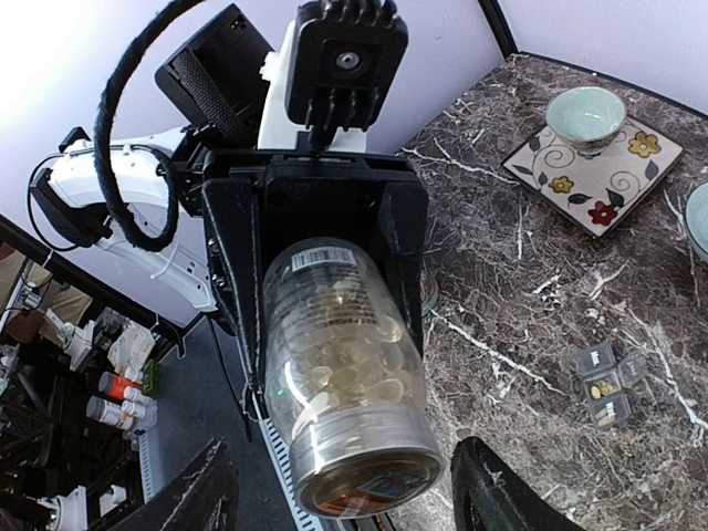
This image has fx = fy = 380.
1. the depth at the spot at pixel (85, 75) (centimeters)? Return JSON.
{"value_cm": 46}
2. Is the spot at pixel (42, 277) in front of the spot at pixel (50, 399), as seen from the camera? Return JSON.
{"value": true}
3. At what distance from the camera does the spot at pixel (366, 219) appear (centimeters)? Return JSON.
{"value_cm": 17}
4. Let me know the depth of the spot at pixel (92, 289). Report lengths in centimeters. Return JSON.
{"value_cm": 66}
5. What's the depth to the spot at pixel (225, 237) (centimeters)? Return JSON.
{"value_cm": 13}
6. depth of the spot at pixel (85, 96)
Report lengths in centimeters. Return JSON.
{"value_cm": 48}
